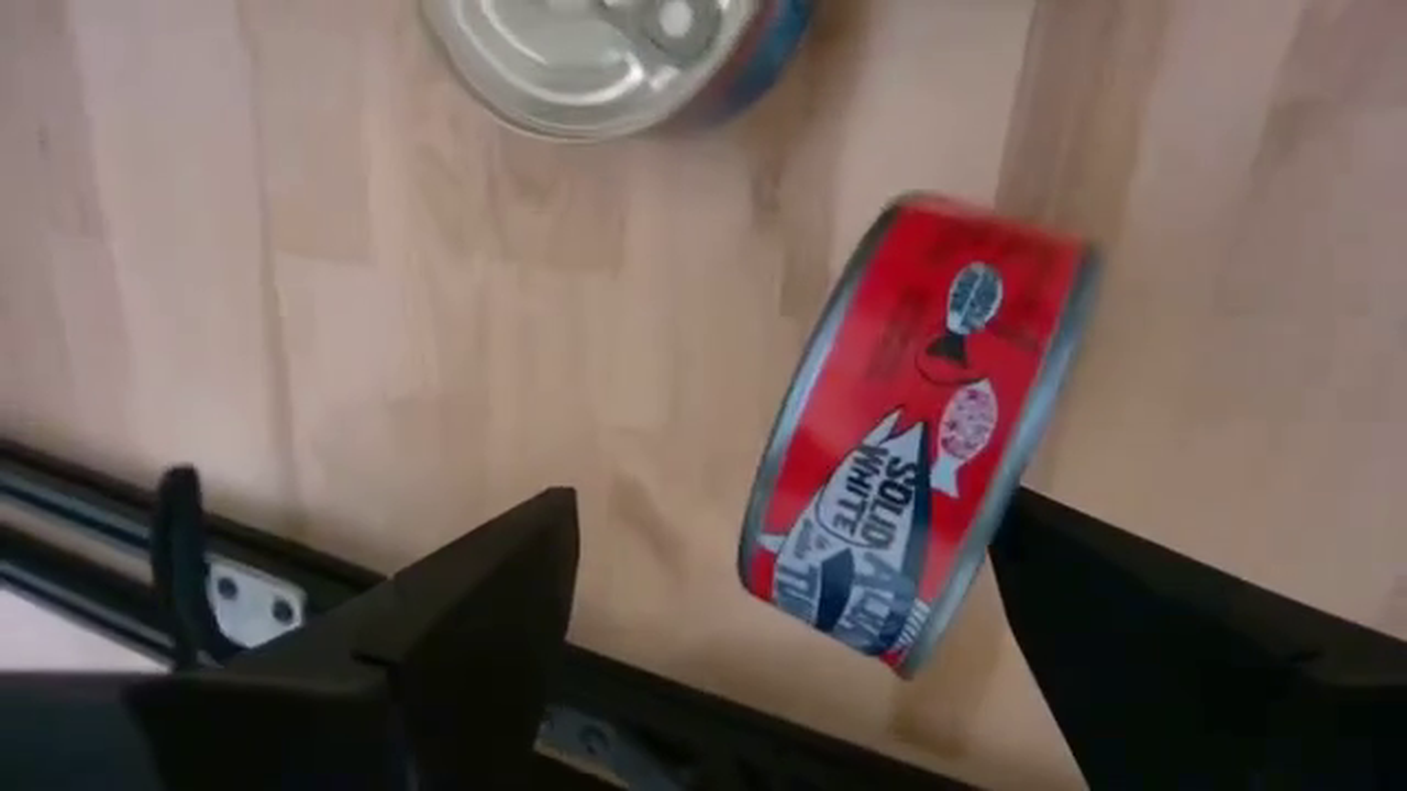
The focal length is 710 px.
Input: how long is the red-sided tin at (915, 407)
A. 3 in
B. 9 in
C. 5 in
Output: A
Input: Is the red-sided tin at (915, 407) small enough across to fit a 1.7 in opening?
A. Yes
B. No
Output: A
